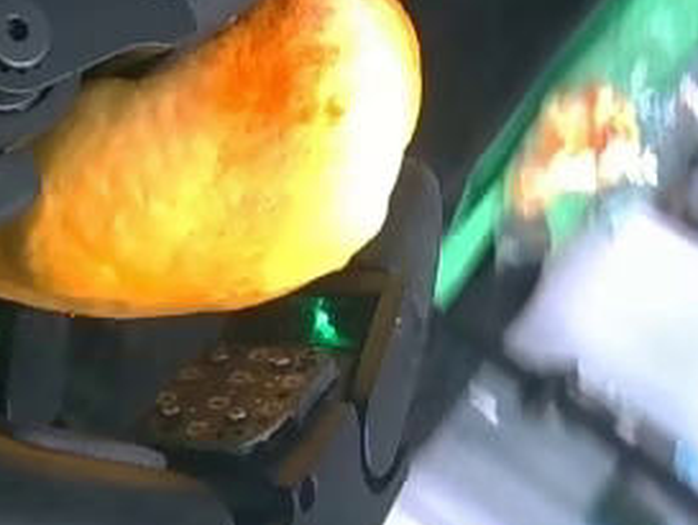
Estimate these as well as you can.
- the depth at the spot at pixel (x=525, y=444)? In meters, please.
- 1.674 m
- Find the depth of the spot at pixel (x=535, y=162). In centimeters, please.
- 103.2 cm
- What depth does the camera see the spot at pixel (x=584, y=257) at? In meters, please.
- 2.024 m
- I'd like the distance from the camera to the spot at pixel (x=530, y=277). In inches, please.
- 52.3 in
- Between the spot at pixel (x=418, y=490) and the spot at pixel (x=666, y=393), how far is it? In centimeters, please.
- 50.0 cm
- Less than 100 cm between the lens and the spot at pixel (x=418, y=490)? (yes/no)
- no
